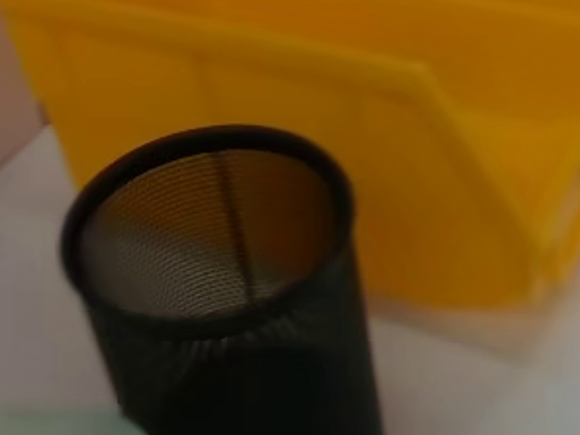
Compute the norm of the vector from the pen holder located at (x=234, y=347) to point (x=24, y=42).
0.173 meters
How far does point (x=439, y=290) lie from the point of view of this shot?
0.417 meters
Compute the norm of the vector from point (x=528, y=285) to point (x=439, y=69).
0.137 meters
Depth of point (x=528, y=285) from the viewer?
0.386 meters
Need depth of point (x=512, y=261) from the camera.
0.382 meters
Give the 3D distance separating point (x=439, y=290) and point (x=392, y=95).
0.092 meters
